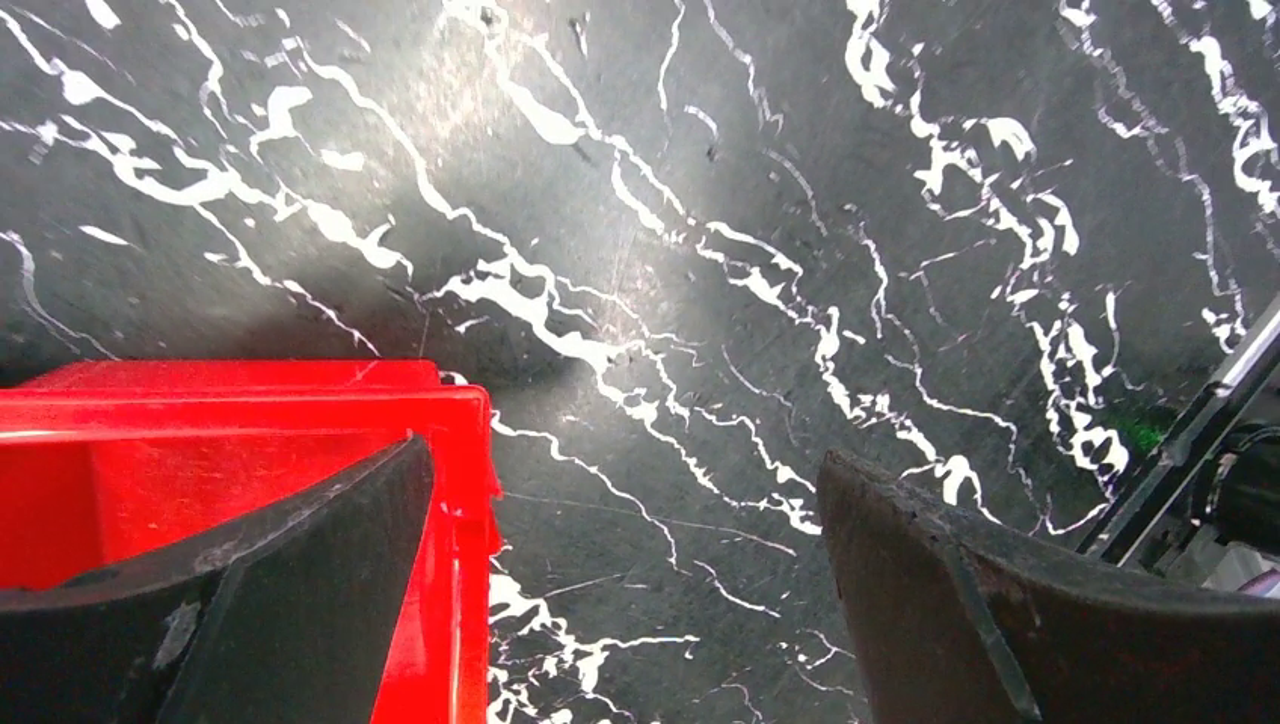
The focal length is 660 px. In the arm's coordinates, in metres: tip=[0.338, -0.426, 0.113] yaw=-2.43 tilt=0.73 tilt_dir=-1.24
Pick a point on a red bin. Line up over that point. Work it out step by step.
Red bin: at (227, 453)
Where the gripper would land: (542, 367)
Offset right in the picture ≈ -0.101 m
Offset up in the picture ≈ -0.020 m
Picture right, in the arm's axes = (cos(yaw), sin(yaw)) = (cos(-2.43), sin(-2.43)) = (-0.757, -0.653)
Picture up, in the arm's axes = (-sin(yaw), cos(yaw)) = (0.653, -0.757)
Move = offset right × picture right + offset up × picture up = -0.101 × (-0.757, -0.653) + (-0.020) × (0.653, -0.757) = (0.063, 0.081) m
New position = tip + move = (0.338, -0.426) + (0.063, 0.081) = (0.401, -0.345) m
Length of the move = √(0.063² + 0.081²) = 0.103 m
Lined up before moving (within 0.02 m)? 0.103 ≥ 0.02, so no
